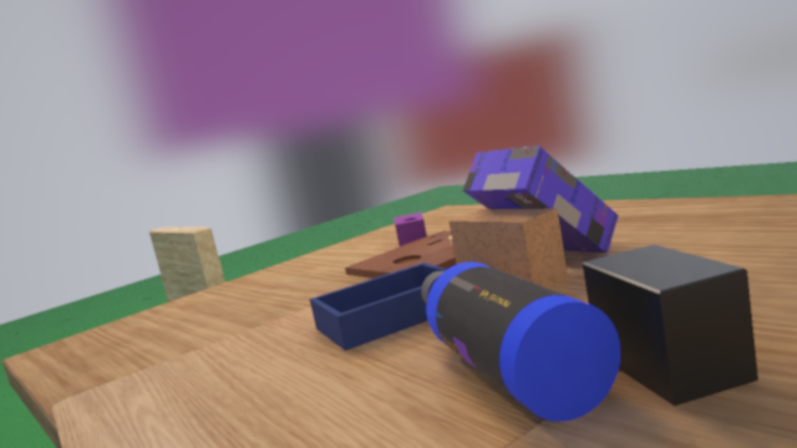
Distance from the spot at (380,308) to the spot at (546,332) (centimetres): 19.8 centimeters
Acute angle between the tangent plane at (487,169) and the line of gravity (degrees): 41 degrees
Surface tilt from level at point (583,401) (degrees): 90 degrees
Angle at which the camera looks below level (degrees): 10 degrees
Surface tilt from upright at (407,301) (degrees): 1 degree
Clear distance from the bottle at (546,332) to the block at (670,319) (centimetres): 1.3 centimeters
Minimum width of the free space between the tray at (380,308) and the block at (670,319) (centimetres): 15.2 centimeters
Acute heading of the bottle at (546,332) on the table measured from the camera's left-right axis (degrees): 72 degrees
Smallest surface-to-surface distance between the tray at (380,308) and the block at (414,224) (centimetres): 22.3 centimeters
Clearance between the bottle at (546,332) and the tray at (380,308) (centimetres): 2.4 centimeters
